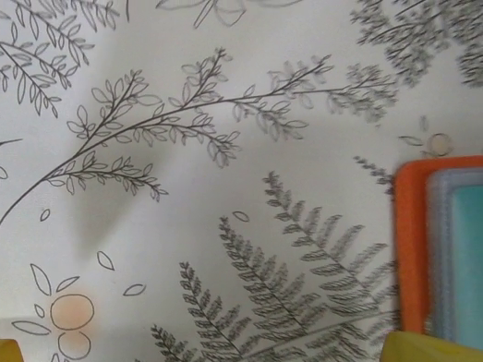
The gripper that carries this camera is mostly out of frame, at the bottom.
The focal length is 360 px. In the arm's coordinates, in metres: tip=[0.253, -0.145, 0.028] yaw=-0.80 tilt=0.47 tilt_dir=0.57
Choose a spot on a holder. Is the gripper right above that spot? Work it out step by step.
Holder: pixel (413, 249)
Spot straight below the gripper: (195, 335)
Gap right in the image ~ 0.068 m
Gap up in the image ~ 0.025 m
Image right, in the arm's axes = (cos(yaw), sin(yaw)) = (cos(-0.80), sin(-0.80)) = (0.697, -0.717)
Image up, in the arm's axes = (-sin(yaw), cos(yaw)) = (0.717, 0.697)
Move = gap right * image right + gap up * image up = 0.068 * (0.697, -0.717) + 0.025 * (0.717, 0.697) = (0.065, -0.031) m
New position = tip + move = (0.253, -0.145) + (0.065, -0.031) = (0.318, -0.176) m
Distance to move = sqrt(0.065**2 + (-0.031)**2) = 0.072 m
Lined up (within 0.02 m)? 0.072 >= 0.02, so no
